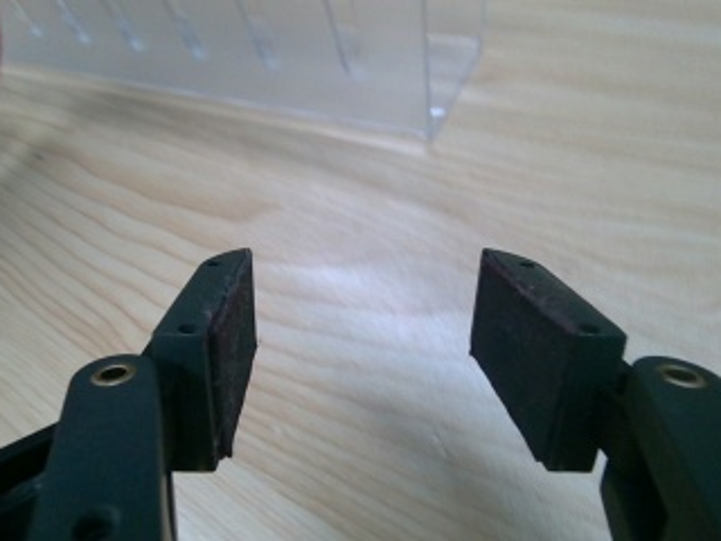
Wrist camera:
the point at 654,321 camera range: 146 millimetres
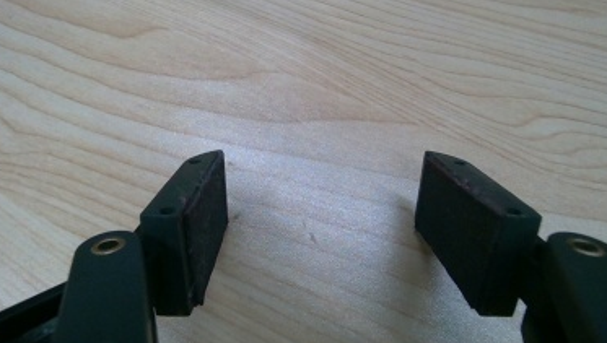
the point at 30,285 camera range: 97 millimetres
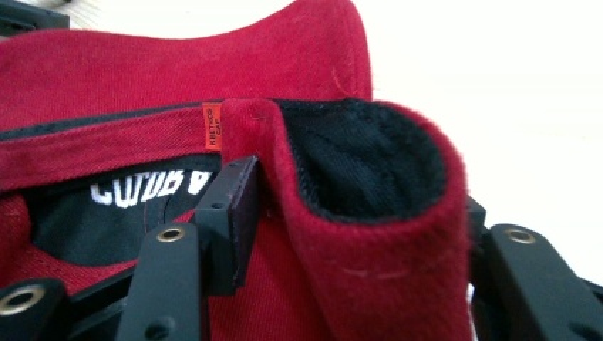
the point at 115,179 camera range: 130 millimetres
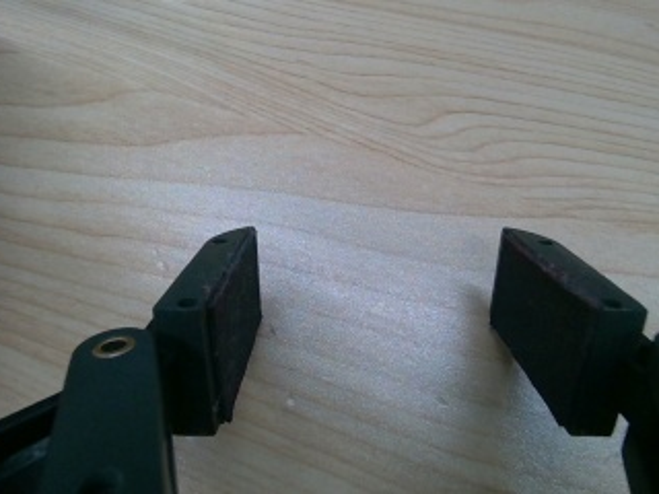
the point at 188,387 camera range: 68 millimetres
